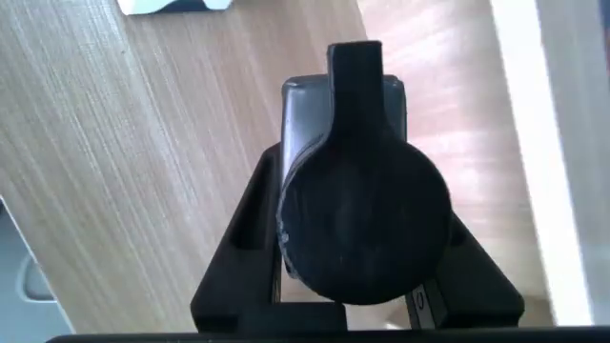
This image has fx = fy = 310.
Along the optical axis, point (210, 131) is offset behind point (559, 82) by 13.3 centimeters.
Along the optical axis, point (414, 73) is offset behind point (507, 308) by 39.3 centimeters.
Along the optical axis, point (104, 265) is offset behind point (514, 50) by 5.6 centimeters.
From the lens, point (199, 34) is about 33.4 centimeters away.
